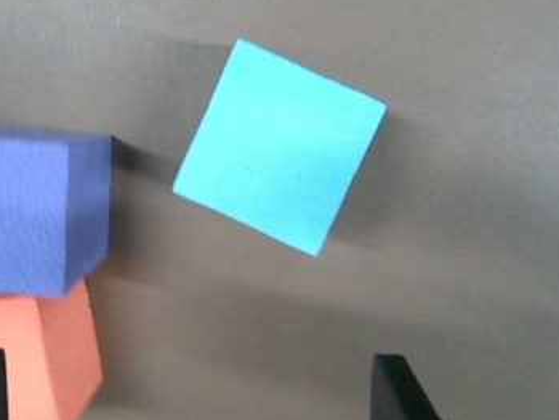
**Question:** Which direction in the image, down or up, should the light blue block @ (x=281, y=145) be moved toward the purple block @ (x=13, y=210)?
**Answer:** down

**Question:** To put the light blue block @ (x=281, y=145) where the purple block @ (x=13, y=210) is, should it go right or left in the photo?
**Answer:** left

